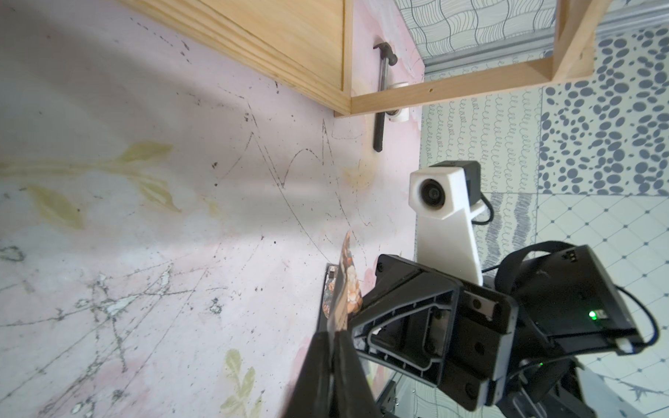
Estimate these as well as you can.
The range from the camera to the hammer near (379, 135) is 41.2 cm.
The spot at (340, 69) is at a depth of 27.9 cm.
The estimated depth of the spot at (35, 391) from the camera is 11.5 cm.
